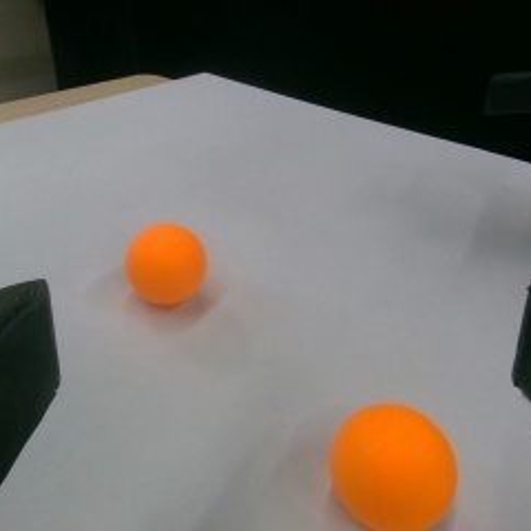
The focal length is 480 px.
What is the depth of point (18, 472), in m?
0.167
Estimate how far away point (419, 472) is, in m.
0.143
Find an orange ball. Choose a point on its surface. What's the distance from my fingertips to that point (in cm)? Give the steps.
Where the fingertips would meet: at (278, 297), depth ≈ 11.4 cm
Orange ball: at (394, 467), depth ≈ 14.4 cm
Forward = object depth - fingertip depth = 14.4 - 11.4 = 3.0 cm
Right of the fingertips ≈ 3.8 cm
Down from the fingertips ≈ 5.3 cm
Total distance = √(forward² + right² + down²) = √(3.0² + 3.8² + 5.3²) = 7.2 cm
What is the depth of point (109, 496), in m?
0.163
